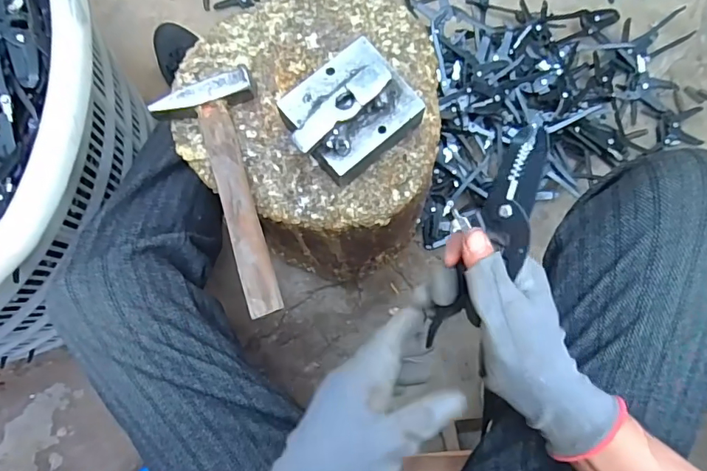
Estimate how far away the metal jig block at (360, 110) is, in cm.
39.4
